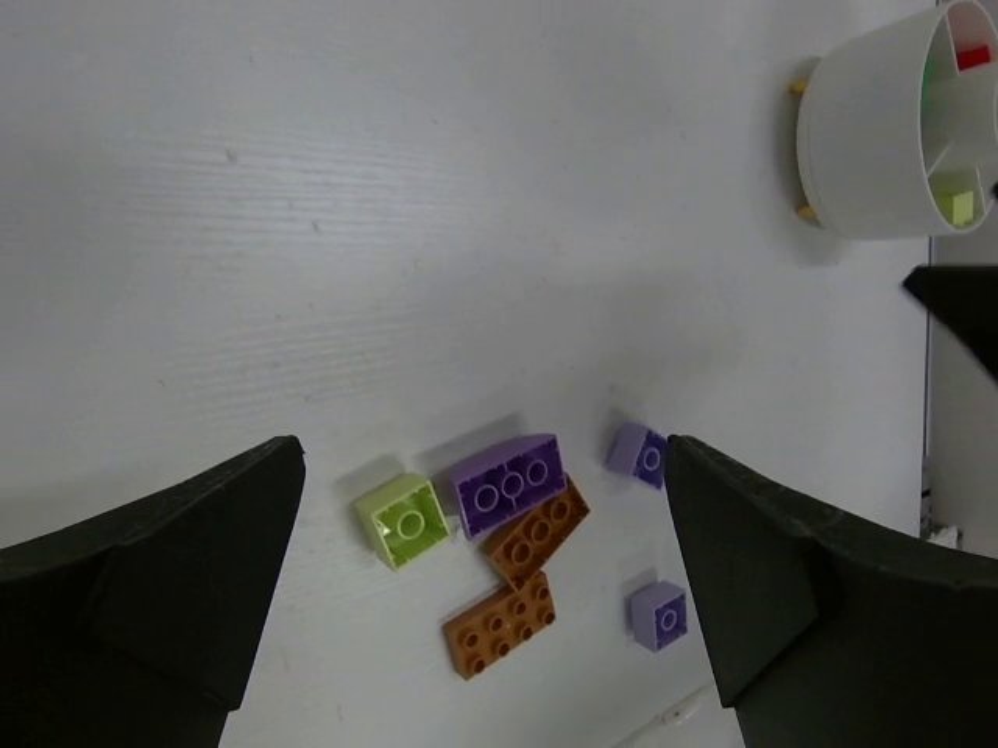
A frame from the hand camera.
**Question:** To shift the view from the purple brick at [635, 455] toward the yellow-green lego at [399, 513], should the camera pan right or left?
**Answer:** Left

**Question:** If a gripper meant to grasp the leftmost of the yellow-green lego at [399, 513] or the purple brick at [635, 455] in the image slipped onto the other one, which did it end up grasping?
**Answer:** The purple brick

